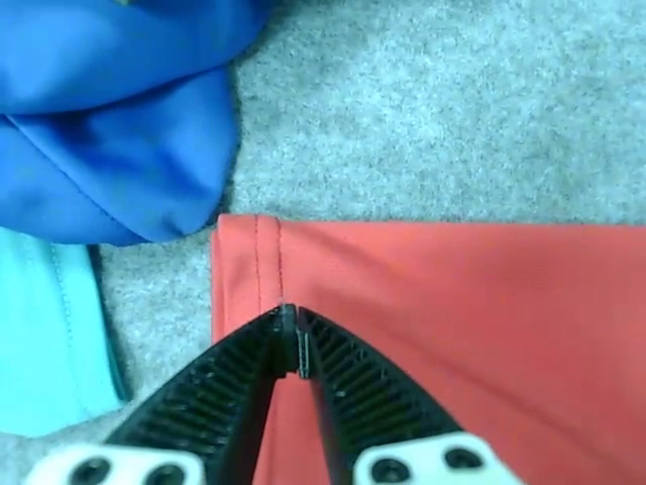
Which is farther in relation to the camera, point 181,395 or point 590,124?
point 590,124

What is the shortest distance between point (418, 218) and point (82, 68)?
0.11 meters

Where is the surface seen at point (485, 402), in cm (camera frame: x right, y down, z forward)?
(5.2, 5.0, 14.0)

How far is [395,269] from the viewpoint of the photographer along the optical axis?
0.14m

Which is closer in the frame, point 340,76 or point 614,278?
point 614,278

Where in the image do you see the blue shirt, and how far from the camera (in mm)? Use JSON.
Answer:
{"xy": [112, 121], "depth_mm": 149}

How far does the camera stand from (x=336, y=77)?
164 millimetres

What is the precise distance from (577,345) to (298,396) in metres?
0.09

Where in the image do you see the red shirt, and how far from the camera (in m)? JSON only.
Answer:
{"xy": [454, 304], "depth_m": 0.145}

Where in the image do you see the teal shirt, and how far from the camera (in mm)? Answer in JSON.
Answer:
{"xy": [40, 334], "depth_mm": 142}

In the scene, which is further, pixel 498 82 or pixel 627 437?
pixel 498 82

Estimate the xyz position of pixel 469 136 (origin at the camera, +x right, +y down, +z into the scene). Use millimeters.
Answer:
(55, -35, 161)

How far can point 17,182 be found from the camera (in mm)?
124

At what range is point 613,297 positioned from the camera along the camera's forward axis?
0.14 meters

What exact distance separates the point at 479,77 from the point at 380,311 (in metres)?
0.09

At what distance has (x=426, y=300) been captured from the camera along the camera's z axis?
0.14 meters

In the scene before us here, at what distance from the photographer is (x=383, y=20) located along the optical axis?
0.17m

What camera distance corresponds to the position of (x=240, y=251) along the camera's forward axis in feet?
0.47

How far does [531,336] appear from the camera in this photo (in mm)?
143
